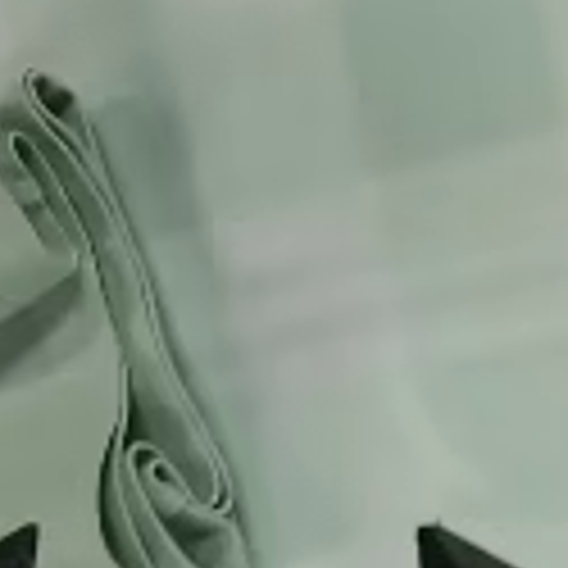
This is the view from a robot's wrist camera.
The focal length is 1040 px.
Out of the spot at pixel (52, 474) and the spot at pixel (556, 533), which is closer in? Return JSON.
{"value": "spot at pixel (556, 533)"}

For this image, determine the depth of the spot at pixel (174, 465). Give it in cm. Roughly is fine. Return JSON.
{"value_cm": 24}

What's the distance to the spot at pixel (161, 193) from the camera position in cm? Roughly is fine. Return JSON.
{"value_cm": 24}

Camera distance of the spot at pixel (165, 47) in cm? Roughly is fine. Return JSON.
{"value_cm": 23}

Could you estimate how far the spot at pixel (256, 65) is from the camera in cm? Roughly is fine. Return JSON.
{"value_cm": 23}

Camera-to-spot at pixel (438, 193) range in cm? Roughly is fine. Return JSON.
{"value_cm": 21}

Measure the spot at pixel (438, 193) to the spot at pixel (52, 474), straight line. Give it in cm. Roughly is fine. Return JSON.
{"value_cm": 11}

